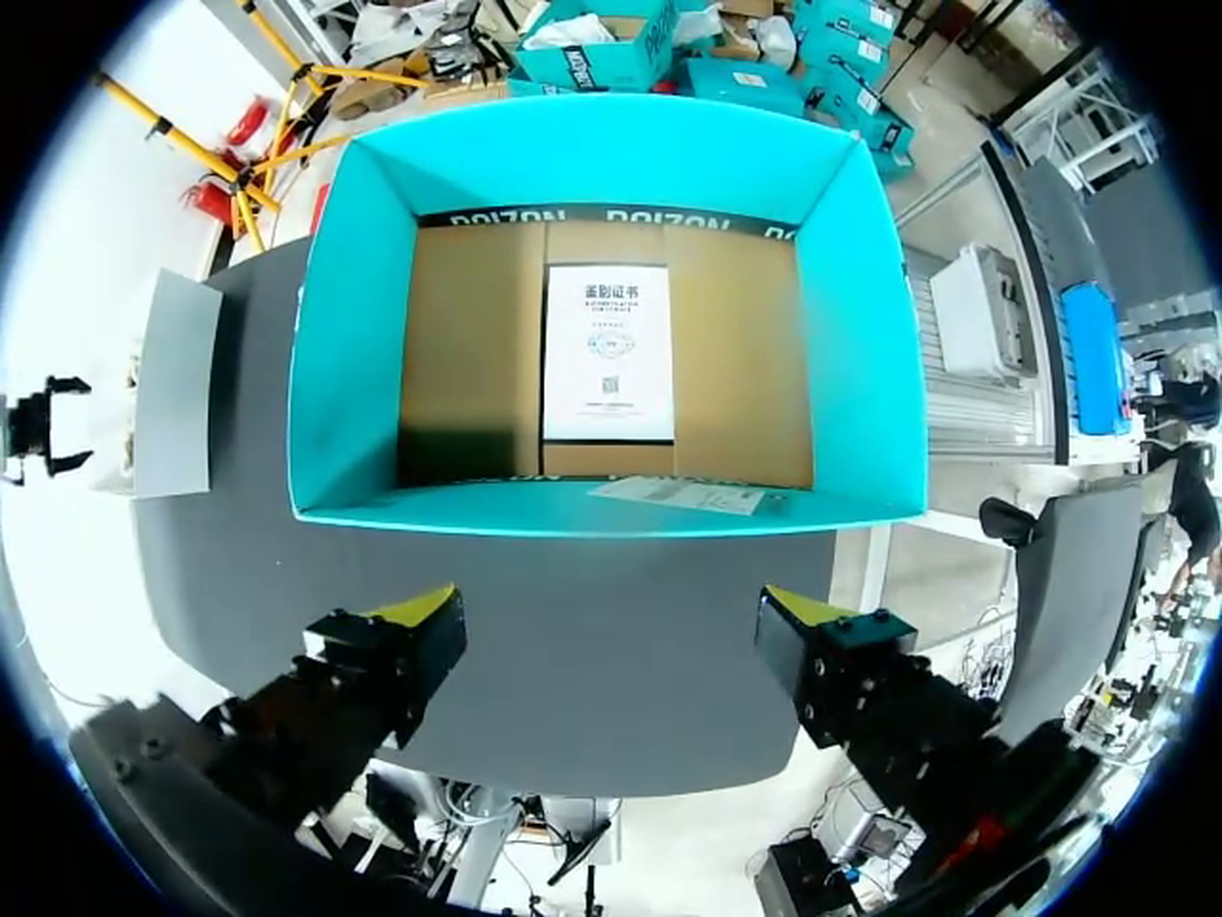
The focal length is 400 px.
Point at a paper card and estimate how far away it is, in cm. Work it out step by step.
Pixel: (608, 390)
Edges: (545, 353), (671, 353)
Size in the image = 671 − 545 = 126 px
Real size ≈ 11.1 cm
Distance = focal length × real size / size in the image = 400 × 11.1 / 126 = 35.2 cm
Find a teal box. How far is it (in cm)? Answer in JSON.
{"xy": [417, 172], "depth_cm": 24.6}
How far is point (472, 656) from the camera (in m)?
0.350
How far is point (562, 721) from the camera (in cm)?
35.3
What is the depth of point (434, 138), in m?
0.209
